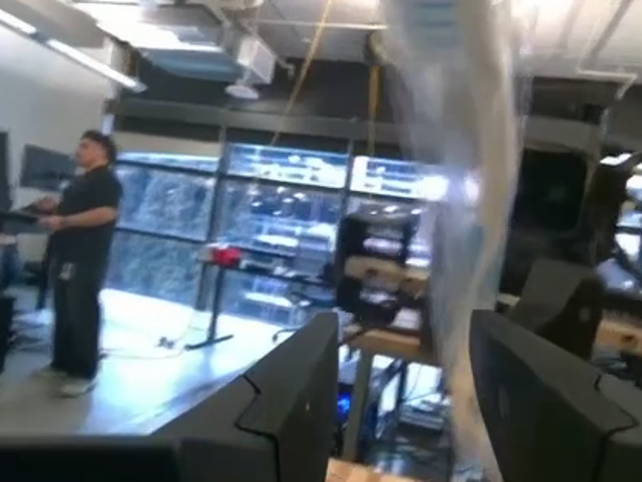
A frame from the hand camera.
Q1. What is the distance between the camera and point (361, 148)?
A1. 4.79 m

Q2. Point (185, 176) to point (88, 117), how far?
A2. 1.06 m

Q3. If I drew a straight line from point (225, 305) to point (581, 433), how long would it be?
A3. 5.17 m

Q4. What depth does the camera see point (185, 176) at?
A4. 5.37 m

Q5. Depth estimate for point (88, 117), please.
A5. 5.10 m

